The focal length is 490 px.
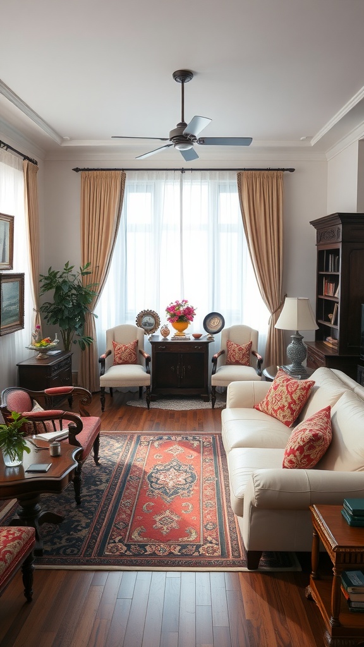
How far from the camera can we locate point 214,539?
10.3ft

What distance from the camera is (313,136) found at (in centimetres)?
590

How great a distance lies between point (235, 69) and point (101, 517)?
3.57m

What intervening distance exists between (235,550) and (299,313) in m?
2.27

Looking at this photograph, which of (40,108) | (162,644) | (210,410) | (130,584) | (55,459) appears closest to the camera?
(162,644)

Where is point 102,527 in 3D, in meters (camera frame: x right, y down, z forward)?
(-0.53, 1.36, 3.27)

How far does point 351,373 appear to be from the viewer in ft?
17.5

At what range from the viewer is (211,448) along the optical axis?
471cm

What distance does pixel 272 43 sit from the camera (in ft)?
11.5

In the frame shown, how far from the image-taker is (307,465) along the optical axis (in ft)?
9.22

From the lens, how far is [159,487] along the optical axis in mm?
3850

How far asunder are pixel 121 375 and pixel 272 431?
8.58 feet

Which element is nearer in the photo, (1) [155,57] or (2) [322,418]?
(2) [322,418]

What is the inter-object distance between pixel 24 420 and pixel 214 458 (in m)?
1.95

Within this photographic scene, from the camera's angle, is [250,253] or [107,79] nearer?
[107,79]

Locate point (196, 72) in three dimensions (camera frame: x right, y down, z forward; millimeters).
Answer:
(116, -2045, 4000)

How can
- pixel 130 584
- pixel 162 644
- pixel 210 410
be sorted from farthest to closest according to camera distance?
pixel 210 410, pixel 130 584, pixel 162 644

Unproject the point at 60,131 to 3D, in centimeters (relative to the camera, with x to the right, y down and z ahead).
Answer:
(-142, -226, 578)

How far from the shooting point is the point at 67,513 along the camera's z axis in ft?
11.3

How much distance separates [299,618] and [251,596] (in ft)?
0.89

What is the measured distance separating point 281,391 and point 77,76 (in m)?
3.13

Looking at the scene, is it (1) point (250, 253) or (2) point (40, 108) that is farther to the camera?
(1) point (250, 253)

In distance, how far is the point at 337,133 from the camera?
18.3 feet
